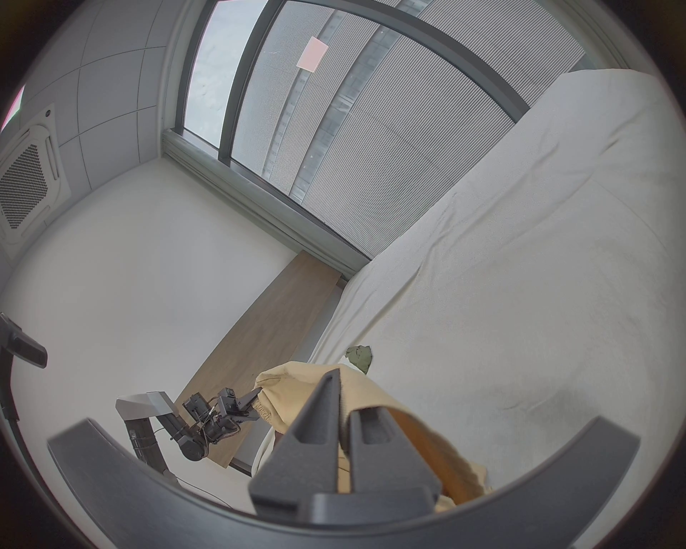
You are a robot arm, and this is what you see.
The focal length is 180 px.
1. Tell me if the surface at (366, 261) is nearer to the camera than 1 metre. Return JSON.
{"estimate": false}
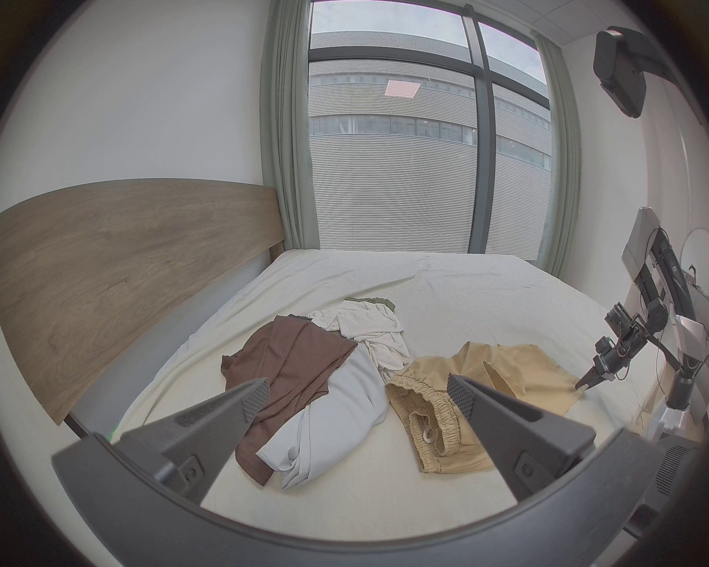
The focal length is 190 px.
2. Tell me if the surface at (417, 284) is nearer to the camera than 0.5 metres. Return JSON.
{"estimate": false}
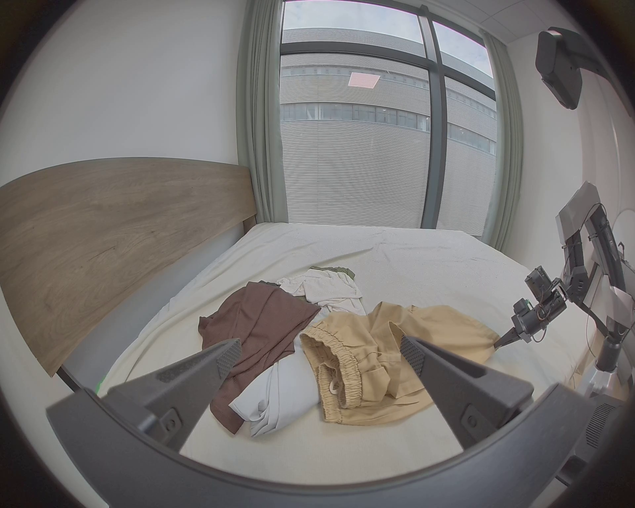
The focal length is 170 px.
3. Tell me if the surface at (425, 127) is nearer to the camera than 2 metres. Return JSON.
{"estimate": true}
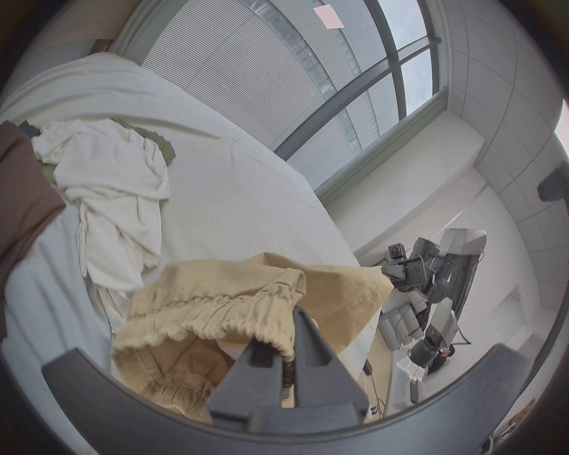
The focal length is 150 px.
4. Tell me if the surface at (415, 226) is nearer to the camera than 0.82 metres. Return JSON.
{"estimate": false}
